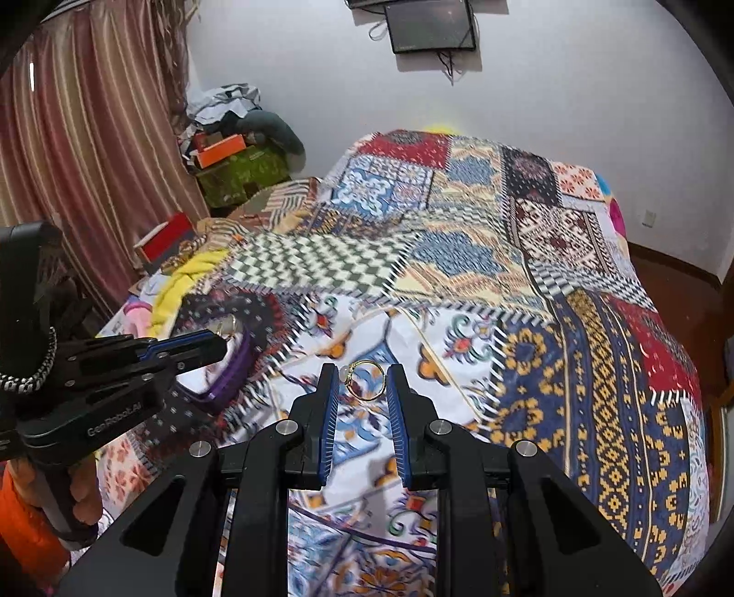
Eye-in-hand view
(1) The spot at (x=547, y=343) and the spot at (x=331, y=73): which one is nearer to the camera?
Solution: The spot at (x=547, y=343).
(2) How far away does the spot at (x=266, y=223) sit from the point where this was shot?
Solution: Approximately 38.7 in.
(3) Is the spot at (x=396, y=108) farther from the camera than the spot at (x=547, y=417), or is it the other way around?
Solution: The spot at (x=396, y=108).
(4) Depth reading at the spot at (x=451, y=121)?
Solution: Approximately 45.0 in.
(5) How far off is the spot at (x=176, y=100) from whoever took this picture?
Solution: Approximately 51.7 in.
